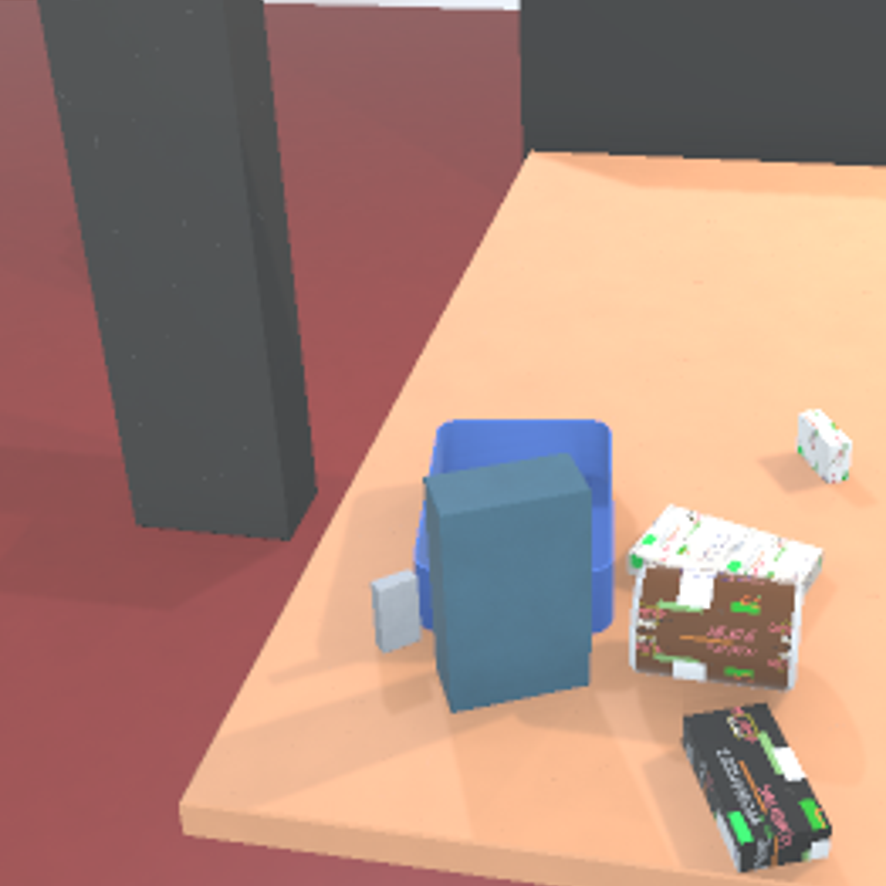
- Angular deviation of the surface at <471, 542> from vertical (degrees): 0 degrees
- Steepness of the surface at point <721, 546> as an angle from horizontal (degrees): 0 degrees
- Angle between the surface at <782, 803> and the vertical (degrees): 90 degrees
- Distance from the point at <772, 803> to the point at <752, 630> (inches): 4.8 in
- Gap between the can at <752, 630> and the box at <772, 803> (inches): 0.8 in
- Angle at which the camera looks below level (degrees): 31 degrees
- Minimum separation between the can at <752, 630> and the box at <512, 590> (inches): 1.0 in
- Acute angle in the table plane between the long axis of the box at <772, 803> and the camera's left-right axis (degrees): 81 degrees
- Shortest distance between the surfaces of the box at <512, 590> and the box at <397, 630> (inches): 1.3 in
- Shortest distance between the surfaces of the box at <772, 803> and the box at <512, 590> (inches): 3.2 in
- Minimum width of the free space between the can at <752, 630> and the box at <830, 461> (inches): 8.3 in
